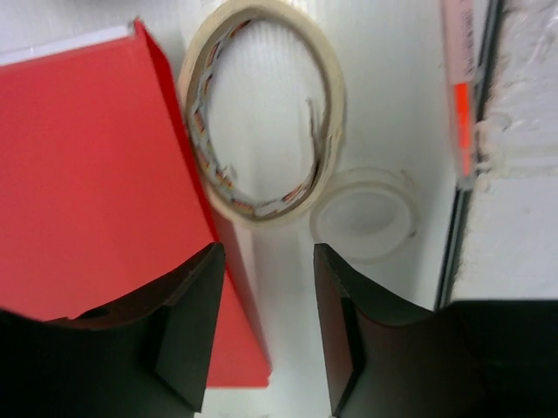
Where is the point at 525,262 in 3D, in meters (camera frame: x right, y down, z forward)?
(0.134, 0.027, 0.185)

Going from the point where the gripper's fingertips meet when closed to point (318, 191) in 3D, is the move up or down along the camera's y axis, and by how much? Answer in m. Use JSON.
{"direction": "up", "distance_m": 0.027}

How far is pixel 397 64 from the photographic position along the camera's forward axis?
151mm

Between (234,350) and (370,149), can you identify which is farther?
(234,350)

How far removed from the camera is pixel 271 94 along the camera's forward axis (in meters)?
0.161

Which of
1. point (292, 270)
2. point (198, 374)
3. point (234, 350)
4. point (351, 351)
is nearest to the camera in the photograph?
point (351, 351)

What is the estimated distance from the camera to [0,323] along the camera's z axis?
0.037 meters

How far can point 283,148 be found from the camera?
171 millimetres

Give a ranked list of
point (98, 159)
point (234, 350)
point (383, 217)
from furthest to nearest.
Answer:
1. point (234, 350)
2. point (383, 217)
3. point (98, 159)

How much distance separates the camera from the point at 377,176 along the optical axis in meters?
0.174

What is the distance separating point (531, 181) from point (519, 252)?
0.042 m

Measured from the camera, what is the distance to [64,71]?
141mm

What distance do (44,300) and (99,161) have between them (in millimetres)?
123

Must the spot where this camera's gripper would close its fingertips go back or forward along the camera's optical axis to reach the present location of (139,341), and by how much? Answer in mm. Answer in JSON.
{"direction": "back", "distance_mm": 87}

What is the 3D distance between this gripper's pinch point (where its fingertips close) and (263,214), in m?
0.030

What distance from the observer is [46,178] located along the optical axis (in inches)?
6.69

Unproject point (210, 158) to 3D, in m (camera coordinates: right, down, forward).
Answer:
(-0.035, -0.028, 0.169)

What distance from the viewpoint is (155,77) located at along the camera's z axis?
0.137 metres

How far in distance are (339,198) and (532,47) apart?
4.09 inches

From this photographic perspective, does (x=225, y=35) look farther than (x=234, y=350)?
No

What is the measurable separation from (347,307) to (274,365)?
19.2cm

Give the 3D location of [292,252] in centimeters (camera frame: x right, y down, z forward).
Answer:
(0.7, 2.3, 20.1)

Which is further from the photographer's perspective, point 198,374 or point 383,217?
point 383,217

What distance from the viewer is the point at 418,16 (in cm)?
14.1

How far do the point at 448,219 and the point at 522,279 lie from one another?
58mm

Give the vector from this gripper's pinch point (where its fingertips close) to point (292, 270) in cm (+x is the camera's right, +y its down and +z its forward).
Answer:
(1.3, 1.8, 5.8)
